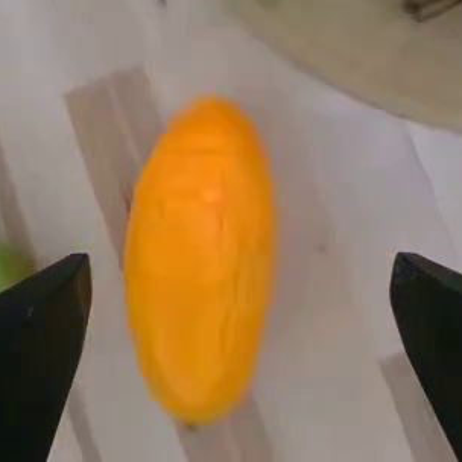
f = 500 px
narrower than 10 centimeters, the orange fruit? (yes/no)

yes

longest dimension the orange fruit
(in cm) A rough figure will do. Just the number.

12

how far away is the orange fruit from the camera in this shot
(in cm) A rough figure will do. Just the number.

16

